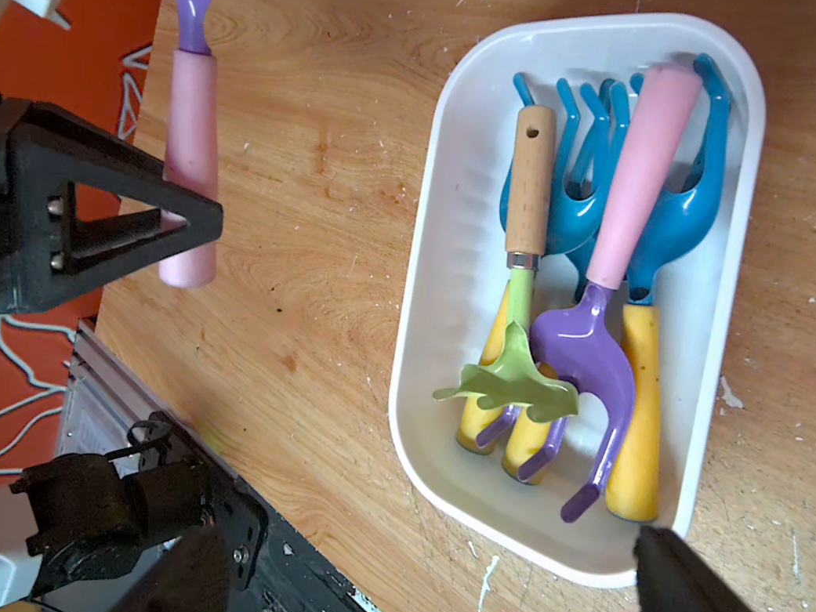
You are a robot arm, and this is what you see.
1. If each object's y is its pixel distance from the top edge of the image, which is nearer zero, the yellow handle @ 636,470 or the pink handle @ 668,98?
The pink handle.
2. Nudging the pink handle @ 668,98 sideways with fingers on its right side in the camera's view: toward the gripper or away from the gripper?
Toward the gripper.
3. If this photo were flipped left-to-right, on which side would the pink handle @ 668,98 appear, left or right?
Left.
